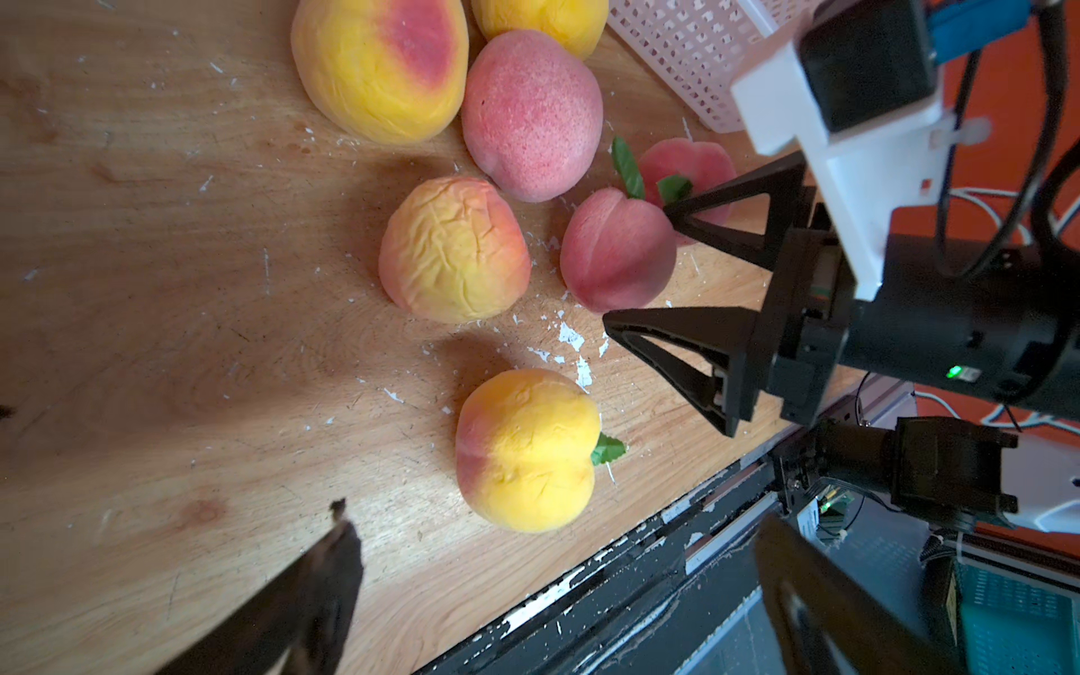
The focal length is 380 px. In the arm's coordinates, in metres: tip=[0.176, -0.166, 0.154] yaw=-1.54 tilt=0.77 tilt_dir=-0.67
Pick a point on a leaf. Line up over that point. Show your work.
Leaf: pixel (607, 450)
Going straight down, the gripper lands at: (416, 443)
Error right in the picture ≈ 0.093 m
Error up in the picture ≈ -0.005 m
Picture right, in the arm's axes = (cos(yaw), sin(yaw)) = (cos(-1.54), sin(-1.54)) = (0.031, -1.000)
Picture up, in the arm's axes = (-sin(yaw), cos(yaw)) = (1.000, 0.031)
Move = error right × picture right + error up × picture up = 0.093 × (0.031, -1.000) + (-0.005) × (1.000, 0.031) = (-0.002, -0.093) m
Target = tip + move = (0.176, -0.166) + (-0.002, -0.093) = (0.174, -0.259) m
Distance to move = √((-0.002)² + (-0.093)²) = 0.093 m
Lined up before moving (within 0.02 m)? 0.093 ≥ 0.02, so no
